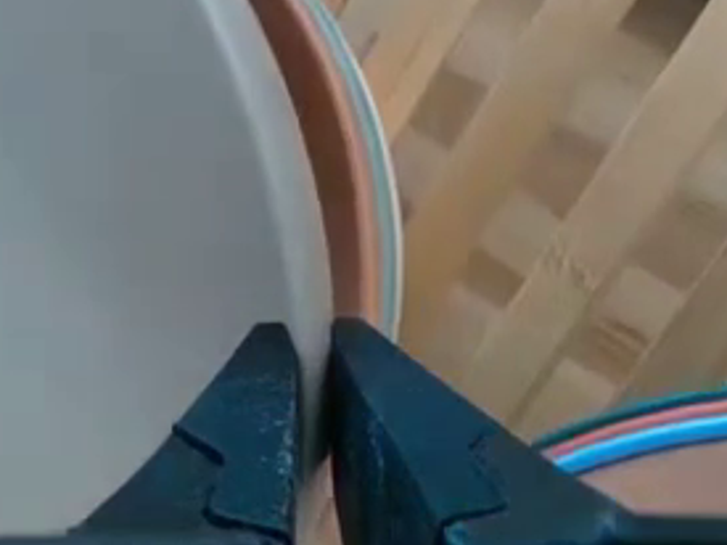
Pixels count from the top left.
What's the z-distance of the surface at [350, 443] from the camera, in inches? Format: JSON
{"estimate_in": 3.4}

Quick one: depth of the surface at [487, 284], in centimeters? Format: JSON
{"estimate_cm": 19.3}

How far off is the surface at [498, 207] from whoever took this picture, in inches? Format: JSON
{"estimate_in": 7.4}

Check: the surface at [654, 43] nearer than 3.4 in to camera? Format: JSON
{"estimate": false}

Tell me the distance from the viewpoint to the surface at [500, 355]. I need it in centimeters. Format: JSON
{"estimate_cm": 19.2}

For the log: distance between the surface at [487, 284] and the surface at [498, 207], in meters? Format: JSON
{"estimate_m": 0.017}

